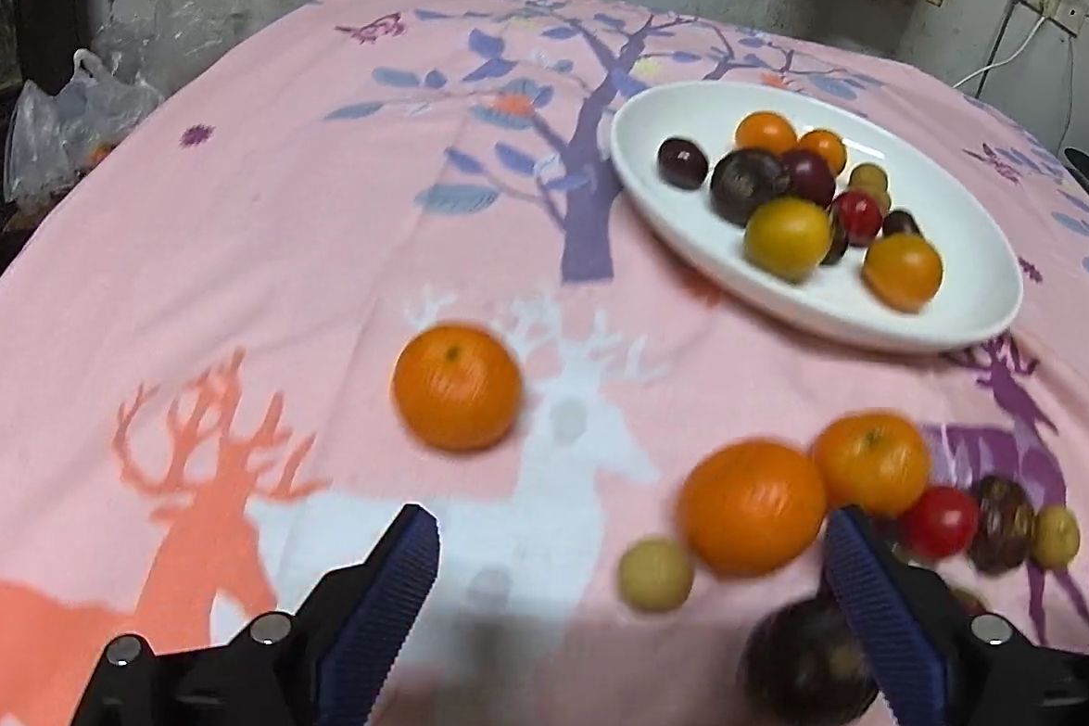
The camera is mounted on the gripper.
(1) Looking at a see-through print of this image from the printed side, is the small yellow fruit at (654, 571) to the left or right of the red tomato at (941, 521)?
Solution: left
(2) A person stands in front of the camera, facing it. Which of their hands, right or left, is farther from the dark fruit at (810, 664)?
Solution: right
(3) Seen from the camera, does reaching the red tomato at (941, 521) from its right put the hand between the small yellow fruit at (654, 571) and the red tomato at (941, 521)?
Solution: no
